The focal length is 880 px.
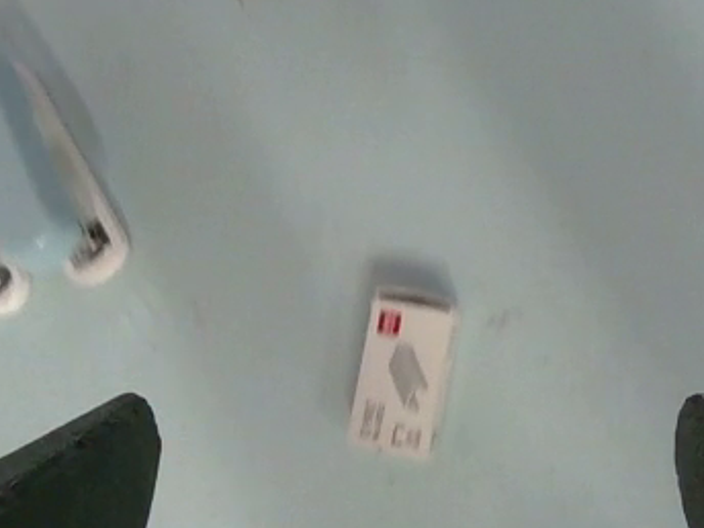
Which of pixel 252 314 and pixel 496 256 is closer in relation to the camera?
pixel 496 256

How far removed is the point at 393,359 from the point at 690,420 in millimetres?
183

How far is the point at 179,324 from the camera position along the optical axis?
364mm

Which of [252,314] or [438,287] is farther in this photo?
[252,314]

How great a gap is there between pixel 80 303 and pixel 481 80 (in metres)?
0.190

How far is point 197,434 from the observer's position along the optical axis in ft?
1.167

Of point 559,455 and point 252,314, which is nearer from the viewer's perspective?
point 559,455

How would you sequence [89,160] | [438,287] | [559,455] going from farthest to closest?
[89,160], [438,287], [559,455]

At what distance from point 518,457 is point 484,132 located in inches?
4.79

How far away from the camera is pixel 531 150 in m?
0.325

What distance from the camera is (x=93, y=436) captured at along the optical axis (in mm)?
125

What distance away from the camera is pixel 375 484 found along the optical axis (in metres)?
0.330

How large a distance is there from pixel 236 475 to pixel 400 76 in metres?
0.169

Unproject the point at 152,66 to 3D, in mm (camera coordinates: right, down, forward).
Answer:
(-83, -82, 381)

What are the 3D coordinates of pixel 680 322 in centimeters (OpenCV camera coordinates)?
(11.6, 2.1, 30.2)

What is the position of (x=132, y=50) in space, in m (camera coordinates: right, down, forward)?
(-0.092, -0.090, 0.385)

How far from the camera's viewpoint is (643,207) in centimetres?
31.0

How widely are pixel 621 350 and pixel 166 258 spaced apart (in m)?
0.185

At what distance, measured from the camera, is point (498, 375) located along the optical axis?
32.0 cm

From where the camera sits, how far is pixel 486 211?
1.078 ft

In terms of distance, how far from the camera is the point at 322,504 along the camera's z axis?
1.101 ft

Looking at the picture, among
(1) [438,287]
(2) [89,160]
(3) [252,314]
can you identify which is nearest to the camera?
(1) [438,287]

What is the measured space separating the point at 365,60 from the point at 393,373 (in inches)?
4.90
